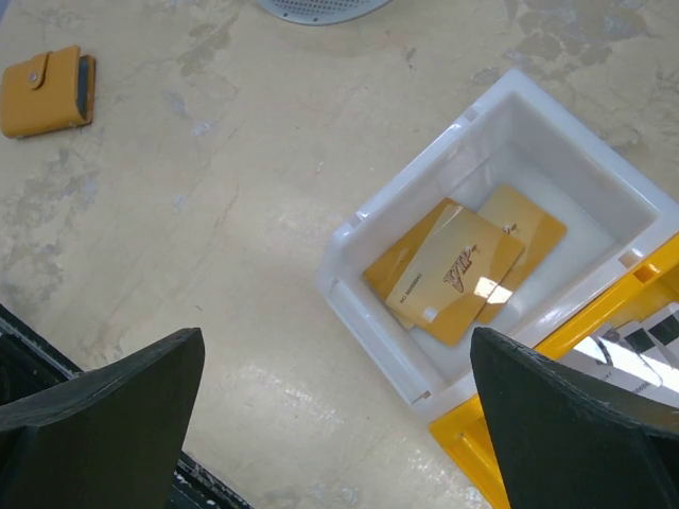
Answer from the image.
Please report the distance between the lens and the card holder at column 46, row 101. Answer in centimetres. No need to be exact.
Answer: 45
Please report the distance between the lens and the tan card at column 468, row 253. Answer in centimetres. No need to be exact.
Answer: 32
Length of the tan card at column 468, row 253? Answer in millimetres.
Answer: 87
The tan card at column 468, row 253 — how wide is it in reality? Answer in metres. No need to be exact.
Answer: 0.06
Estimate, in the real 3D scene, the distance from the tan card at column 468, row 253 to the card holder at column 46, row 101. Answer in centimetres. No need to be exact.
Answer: 43
